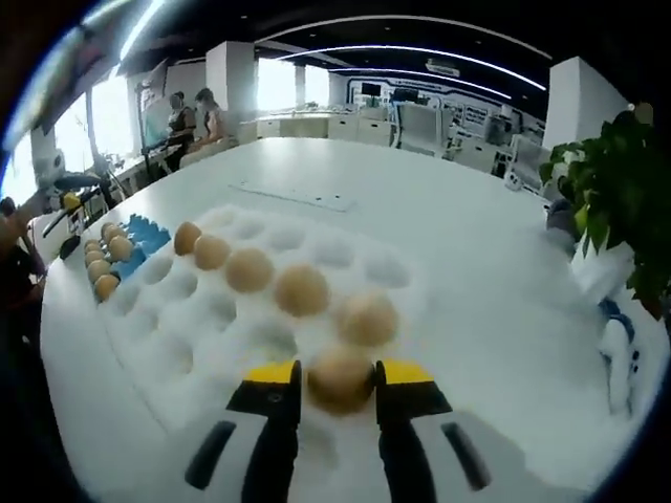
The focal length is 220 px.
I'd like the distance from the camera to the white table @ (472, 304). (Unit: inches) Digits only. 7.7
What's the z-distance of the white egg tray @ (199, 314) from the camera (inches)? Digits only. 5.7
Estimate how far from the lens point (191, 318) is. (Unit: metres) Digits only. 0.141
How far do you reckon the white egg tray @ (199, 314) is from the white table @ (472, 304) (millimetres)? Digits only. 254
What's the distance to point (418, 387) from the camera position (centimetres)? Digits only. 7.4
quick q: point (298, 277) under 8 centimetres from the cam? no
